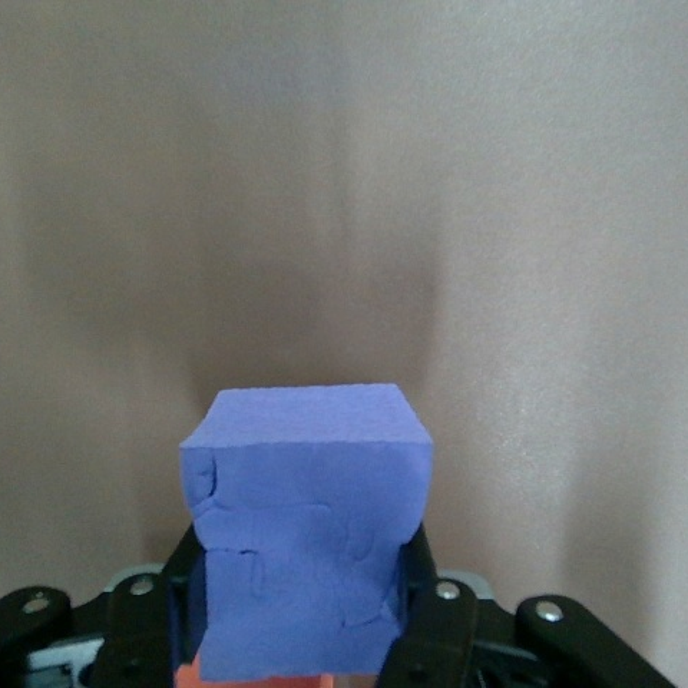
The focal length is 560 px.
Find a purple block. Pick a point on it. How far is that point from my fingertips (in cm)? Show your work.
Where the fingertips would meet: at (309, 560), depth: about 16.4 cm
Purple block: at (306, 479), depth: about 13.0 cm
Ahead = object depth - fingertip depth = 13.0 - 16.4 = -3.4 cm
Right of the fingertips: about 0.1 cm
Down from the fingertips: about -3.2 cm
Straight-line distance = sqrt(ahead^2 + right^2 + down^2) = sqrt((-3.4)^2 + 0.1^2 + (-3.2)^2) = 4.7 cm
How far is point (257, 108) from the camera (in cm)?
18.1
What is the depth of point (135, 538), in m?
0.22
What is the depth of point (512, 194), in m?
0.18
